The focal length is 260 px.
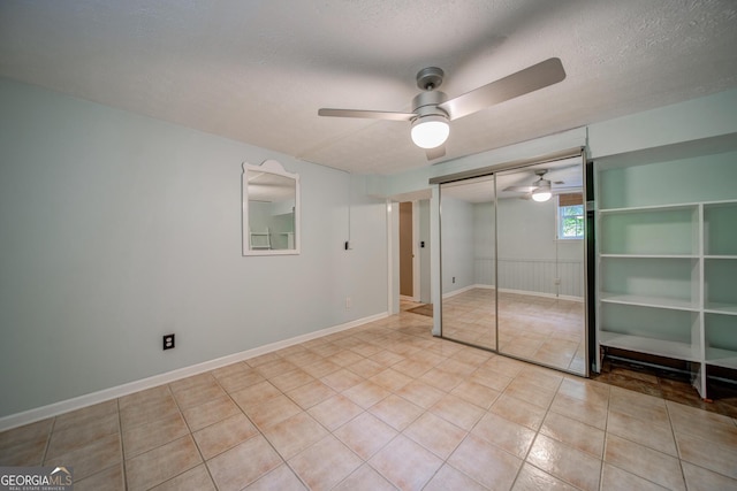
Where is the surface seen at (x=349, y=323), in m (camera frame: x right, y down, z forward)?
(-0.28, 1.16, 3.81)

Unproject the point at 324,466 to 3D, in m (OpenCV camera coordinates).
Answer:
(-0.25, 1.23, 1.43)

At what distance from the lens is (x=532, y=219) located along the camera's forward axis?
11.2 ft

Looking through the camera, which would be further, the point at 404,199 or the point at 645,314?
the point at 404,199

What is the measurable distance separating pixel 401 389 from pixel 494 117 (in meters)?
2.44

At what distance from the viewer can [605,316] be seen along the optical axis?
2754 mm

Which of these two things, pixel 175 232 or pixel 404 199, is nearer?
pixel 175 232

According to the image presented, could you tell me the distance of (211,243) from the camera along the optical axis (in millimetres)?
2566

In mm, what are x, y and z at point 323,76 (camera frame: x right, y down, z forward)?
(-289, -1074, 1630)

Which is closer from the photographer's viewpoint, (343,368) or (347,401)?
(347,401)

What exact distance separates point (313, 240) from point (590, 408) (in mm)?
3091

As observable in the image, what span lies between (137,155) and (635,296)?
4.79 m

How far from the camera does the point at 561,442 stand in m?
1.59

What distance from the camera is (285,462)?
1.46 meters

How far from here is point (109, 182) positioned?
6.75 ft

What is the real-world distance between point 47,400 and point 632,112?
502 centimetres

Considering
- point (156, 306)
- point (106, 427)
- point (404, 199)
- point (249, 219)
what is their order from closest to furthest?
point (106, 427) < point (156, 306) < point (249, 219) < point (404, 199)

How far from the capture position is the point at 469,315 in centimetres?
398

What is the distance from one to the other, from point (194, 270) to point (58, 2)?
6.18 feet

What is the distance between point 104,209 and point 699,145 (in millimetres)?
4765

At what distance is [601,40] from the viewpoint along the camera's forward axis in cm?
136

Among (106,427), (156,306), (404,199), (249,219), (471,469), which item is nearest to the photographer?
(471,469)

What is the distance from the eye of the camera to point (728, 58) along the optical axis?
1499mm
